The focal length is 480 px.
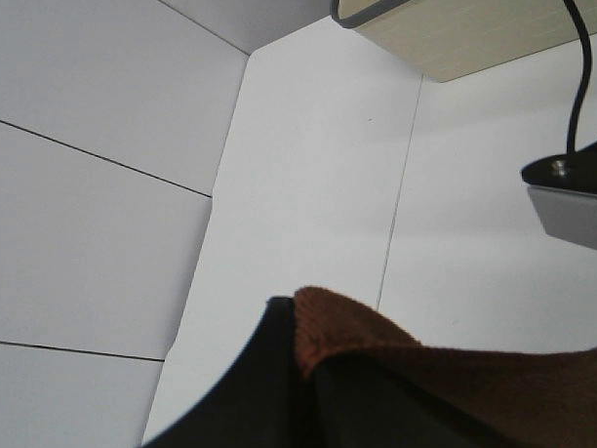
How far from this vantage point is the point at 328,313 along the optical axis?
0.104 m

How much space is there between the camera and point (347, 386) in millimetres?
79

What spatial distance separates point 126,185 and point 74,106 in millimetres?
187

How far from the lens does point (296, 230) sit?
0.926 meters

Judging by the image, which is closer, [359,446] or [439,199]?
[359,446]

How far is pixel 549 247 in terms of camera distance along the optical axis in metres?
0.561

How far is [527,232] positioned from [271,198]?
54.9 cm

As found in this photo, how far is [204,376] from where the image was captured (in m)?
1.017

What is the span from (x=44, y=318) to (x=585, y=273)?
2.989 ft

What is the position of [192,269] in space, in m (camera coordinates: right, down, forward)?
(-0.251, 0.108, 1.147)

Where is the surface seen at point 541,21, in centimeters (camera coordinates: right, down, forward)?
(29.2, -24.3, 57.6)

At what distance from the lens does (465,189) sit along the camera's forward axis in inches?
26.24

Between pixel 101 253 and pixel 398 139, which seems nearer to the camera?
pixel 398 139

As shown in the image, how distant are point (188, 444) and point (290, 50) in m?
1.151

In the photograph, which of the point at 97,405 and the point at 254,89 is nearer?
the point at 97,405

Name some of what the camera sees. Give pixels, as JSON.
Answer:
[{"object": "towel", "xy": [454, 381]}]

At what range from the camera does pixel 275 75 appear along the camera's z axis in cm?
114.4

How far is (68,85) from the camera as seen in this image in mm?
955
